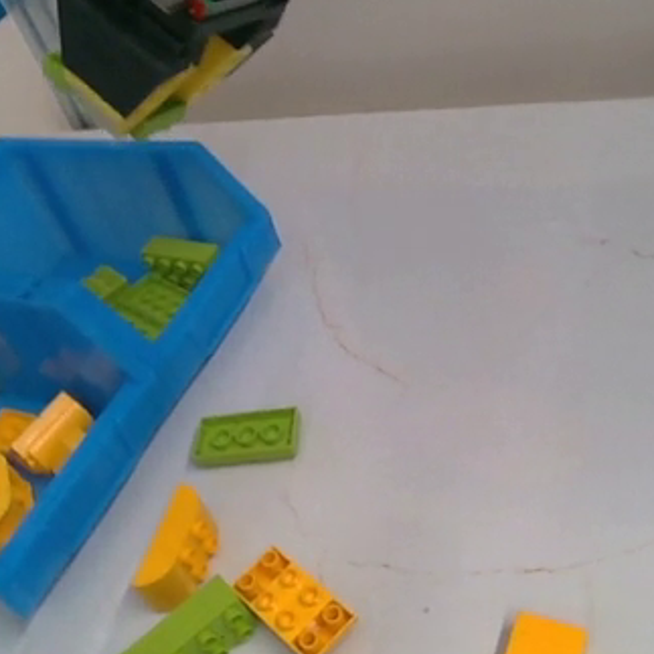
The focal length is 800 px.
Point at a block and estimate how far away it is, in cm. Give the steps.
Location: (300, 612)
Edges: (270, 629), (316, 583)
Size in pixels = sqrt((316 - 270)**2 + (629 - 583)**2) = 65 px
Physical size ~ 3.1 cm
Distance = focal length * physical size / size in pixels = 800 * 3.1 / 65 = 38.2 cm
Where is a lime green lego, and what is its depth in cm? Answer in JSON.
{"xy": [197, 634], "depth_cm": 38.0}
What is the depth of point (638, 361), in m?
0.462
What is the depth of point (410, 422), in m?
0.474
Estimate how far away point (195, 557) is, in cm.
41.9
